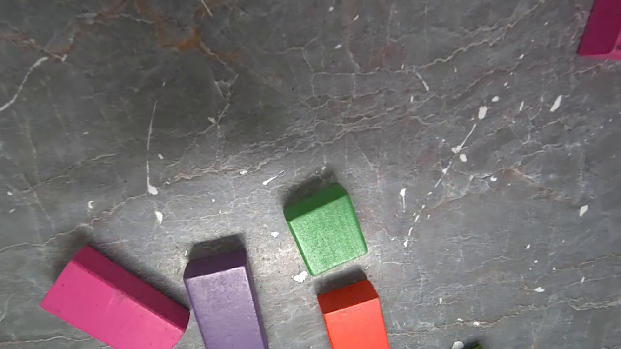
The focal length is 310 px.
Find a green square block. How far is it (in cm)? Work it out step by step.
Pixel: (322, 219)
Endpoints: (312, 195), (342, 263)
Apparent size = sqrt((342 - 312)**2 + (263 - 195)**2) = 74 px
Actual size ~ 3.3 cm
Distance from the camera = focal length * actual size / apparent size = 310 * 3.3 / 74 = 13.8 cm
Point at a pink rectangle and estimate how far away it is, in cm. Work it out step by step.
Pixel: (98, 297)
Endpoints: (61, 273), (173, 346)
Apparent size = sqrt((173 - 61)**2 + (346 - 273)**2) = 134 px
Actual size ~ 5.8 cm
Distance from the camera = focal length * actual size / apparent size = 310 * 5.8 / 134 = 13.4 cm
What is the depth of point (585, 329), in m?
0.20
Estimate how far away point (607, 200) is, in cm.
16.4
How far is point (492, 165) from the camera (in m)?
0.15
